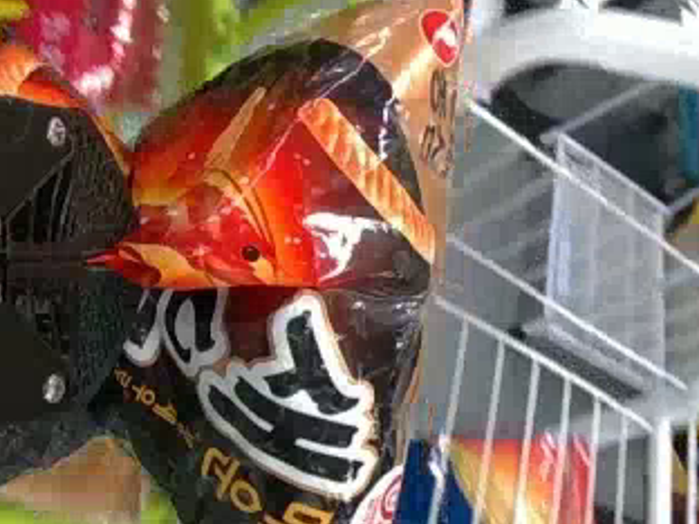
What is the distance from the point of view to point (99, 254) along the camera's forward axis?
6.33 inches

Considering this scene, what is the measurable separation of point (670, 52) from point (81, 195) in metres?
0.217

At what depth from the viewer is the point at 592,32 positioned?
297 mm

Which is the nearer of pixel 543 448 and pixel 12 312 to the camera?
pixel 12 312

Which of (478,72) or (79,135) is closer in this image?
(79,135)

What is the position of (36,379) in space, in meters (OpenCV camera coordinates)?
(-0.049, 0.019, 0.144)

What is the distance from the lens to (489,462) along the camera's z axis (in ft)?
1.471

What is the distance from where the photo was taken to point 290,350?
6.20 inches

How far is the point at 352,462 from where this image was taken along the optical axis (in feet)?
0.517

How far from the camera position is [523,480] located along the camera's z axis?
17.38 inches

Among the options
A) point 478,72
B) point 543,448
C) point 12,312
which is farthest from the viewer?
point 543,448

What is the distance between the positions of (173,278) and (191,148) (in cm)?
2.7

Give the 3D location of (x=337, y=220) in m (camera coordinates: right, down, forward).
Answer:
(-0.002, -0.008, 0.162)

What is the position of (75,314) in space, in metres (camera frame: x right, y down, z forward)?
(-0.046, 0.009, 0.155)

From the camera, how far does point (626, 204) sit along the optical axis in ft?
6.795

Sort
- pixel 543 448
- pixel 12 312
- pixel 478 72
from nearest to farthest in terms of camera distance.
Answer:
1. pixel 12 312
2. pixel 478 72
3. pixel 543 448

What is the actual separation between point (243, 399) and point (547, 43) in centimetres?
19.7

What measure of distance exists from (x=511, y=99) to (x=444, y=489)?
1.779m

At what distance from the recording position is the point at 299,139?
0.158 metres

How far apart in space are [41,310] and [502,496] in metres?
0.338

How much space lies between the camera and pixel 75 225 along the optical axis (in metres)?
0.154
